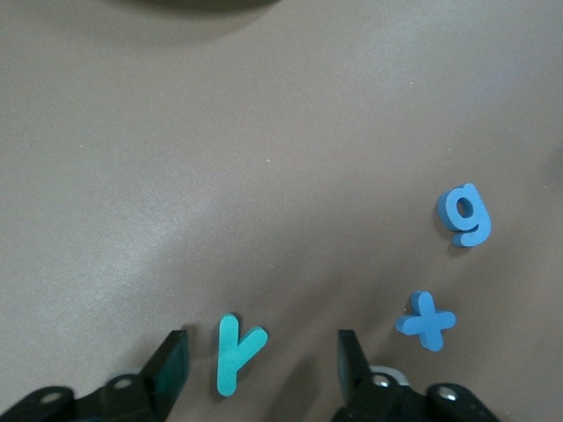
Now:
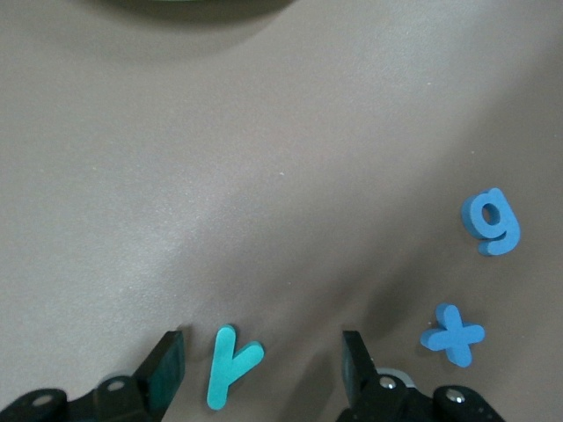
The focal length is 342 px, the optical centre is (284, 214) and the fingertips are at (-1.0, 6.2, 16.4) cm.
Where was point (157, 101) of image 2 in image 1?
[148, 84]
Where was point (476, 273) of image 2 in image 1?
[449, 263]
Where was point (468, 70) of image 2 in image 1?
[448, 73]
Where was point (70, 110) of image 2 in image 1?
[59, 87]
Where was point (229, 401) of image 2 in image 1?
[238, 387]
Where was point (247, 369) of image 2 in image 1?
[253, 353]
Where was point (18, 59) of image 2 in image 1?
[7, 32]
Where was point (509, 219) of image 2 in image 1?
[481, 213]
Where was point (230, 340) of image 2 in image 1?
[233, 327]
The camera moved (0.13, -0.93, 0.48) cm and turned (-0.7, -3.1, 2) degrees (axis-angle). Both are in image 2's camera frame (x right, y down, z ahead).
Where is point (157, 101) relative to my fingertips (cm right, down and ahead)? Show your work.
Same point in image 1: (148, 84)
Lens distortion: small
Without the rotation = (148, 84) rotated by (0.7, 3.1, -2) degrees = (164, 86)
Disparity in y = 86 - 101 = -15 px
Pixels from centre = 86 - 214 = -128 px
Depth = (focal length * move down - pixels from centre * move ahead) / disparity = (342 * (-0.93) - (-128) * 0.48) / (-15) = (-318.06 - (-61.44)) / (-15) = -256.62 / (-15) = 17.1 cm
Right of the camera = (x - centre x) * depth / focal length = (157 - 284) * 17.1 / 342 = -6.4 cm
Down from the camera = (y - centre y) * depth / focal length = (101 - 214) * 17.1 / 342 = -5.7 cm
From the fingertips = (right, down, depth) - fingertips = (-6.4, -5.7, 17.1) - (-1.0, 6.2, 16.4) = (-5.4, -11.9, 0.7) cm
Between the fingers? no
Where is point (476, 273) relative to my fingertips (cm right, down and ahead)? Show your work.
Same point in image 1: (449, 263)
Lens distortion: small
Without the rotation = (449, 263) rotated by (0.7, 3.1, -2) degrees = (474, 254)
Disparity in y = 254 - 273 = -19 px
Pixels from centre = 254 - 214 = 40 px
Depth = (focal length * move down - pixels from centre * move ahead) / disparity = (342 * (-0.93) - 40 * 0.48) / (-19) = (-318.06 - 19.2) / (-19) = -337.26 / (-19) = 17.8 cm
Right of the camera = (x - centre x) * depth / focal length = (476 - 284) * 17.8 / 342 = 10.0 cm
Down from the camera = (y - centre y) * depth / focal length = (273 - 214) * 17.8 / 342 = 3.1 cm
From the fingertips = (right, down, depth) - fingertips = (10.0, 3.1, 17.8) - (-1.0, 6.2, 16.4) = (11.0, -3.1, 1.4) cm
Between the fingers? no
